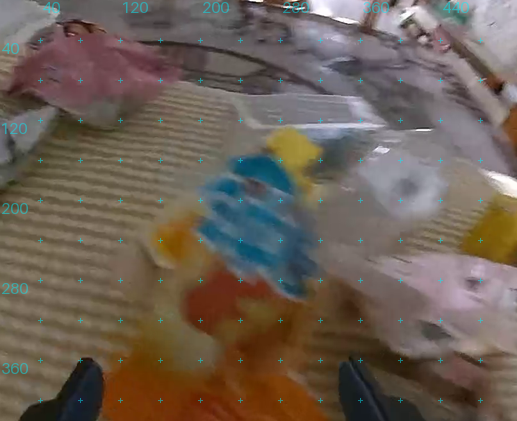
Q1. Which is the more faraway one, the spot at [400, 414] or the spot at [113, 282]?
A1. The spot at [113, 282]

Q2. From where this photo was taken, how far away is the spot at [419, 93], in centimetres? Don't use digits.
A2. Forty-eight centimetres

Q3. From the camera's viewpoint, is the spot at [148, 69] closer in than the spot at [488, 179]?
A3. Yes

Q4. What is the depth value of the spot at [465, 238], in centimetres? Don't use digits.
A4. Twenty-seven centimetres

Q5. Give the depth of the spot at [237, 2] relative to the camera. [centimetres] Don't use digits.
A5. Fifty-seven centimetres

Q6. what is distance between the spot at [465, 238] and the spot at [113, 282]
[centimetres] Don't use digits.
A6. Twenty-five centimetres

